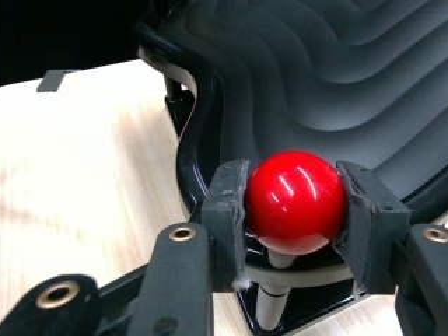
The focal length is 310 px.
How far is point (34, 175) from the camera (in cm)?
26.5
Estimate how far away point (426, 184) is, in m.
0.096
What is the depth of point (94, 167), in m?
0.275
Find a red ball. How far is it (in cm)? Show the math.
Pixel: (296, 198)
Endpoints: (296, 151), (296, 254)
Size in pixels = 254 - 151 = 103 px
True size ≈ 2.9 cm
Distance from the camera = focal length * true size / size in pixels = 310 * 2.9 / 103 = 8.7 cm
